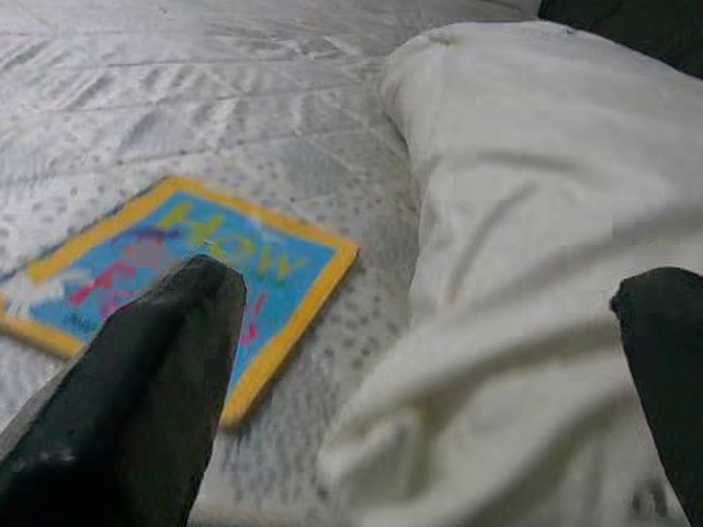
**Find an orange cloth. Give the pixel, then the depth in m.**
This image doesn't seem to have an orange cloth in it.

**what depth is the pillow seen at (571, 255) at
Answer in a sentence.**
That's 0.261 m.

**At which pixel can you see the book, and how far away, in m?**
(131, 257), 0.395 m

**Please compute the straight-line distance between pixel (469, 475) and pixel (131, 65). Tell me briefly.**
About 0.610 m.

